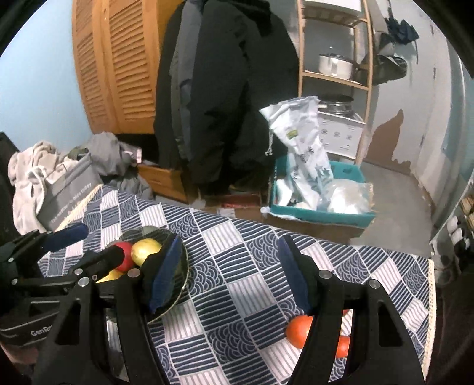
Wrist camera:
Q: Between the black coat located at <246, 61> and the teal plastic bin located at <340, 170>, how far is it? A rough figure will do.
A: Approx. 53 centimetres
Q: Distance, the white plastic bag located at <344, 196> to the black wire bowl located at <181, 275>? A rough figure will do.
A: Approx. 51 centimetres
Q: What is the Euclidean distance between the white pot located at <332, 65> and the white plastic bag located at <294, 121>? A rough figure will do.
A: Approx. 35 centimetres
